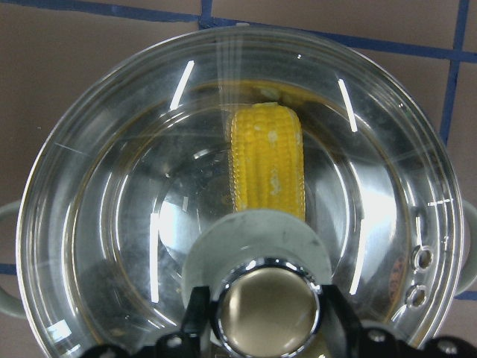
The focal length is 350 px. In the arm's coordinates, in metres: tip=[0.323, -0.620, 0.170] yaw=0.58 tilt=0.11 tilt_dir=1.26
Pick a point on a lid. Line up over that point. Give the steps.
Lid: at (128, 182)
Where the gripper would land: (265, 303)
Gap right in the picture ≈ -0.078 m
Gap up in the picture ≈ 0.055 m
Picture right, in the arm's axes = (cos(yaw), sin(yaw)) = (cos(0.58), sin(0.58)) = (0.836, 0.548)
Picture up, in the arm's axes = (-sin(yaw), cos(yaw)) = (-0.548, 0.836)
Move = gap right · picture right + gap up · picture up = -0.078 · (0.836, 0.548) + 0.055 · (-0.548, 0.836) = (-0.095, 0.003) m
Target = tip + move = (0.323, -0.620) + (-0.095, 0.003) = (0.228, -0.617) m
Distance to move = √((-0.095)² + 0.003²) = 0.095 m
Lined up before the move (within 0.02 m)? 0.095 ≥ 0.02, so no
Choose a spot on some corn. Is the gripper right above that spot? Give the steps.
Corn: at (267, 179)
Where the gripper would land: (265, 303)
Gap right in the picture ≈ 0.014 m
Gap up in the picture ≈ 0.054 m
Picture right, in the arm's axes = (cos(yaw), sin(yaw)) = (cos(0.58), sin(0.58)) = (0.836, 0.548)
Picture up, in the arm's axes = (-sin(yaw), cos(yaw)) = (-0.548, 0.836)
Move = gap right · picture right + gap up · picture up = 0.014 · (0.836, 0.548) + 0.054 · (-0.548, 0.836) = (-0.018, 0.053) m
Target = tip + move = (0.323, -0.620) + (-0.018, 0.053) = (0.305, -0.567) m
Distance to move = √((-0.018)² + 0.053²) = 0.056 m
Lined up (within 0.02 m)? 0.056 ≥ 0.02, so no
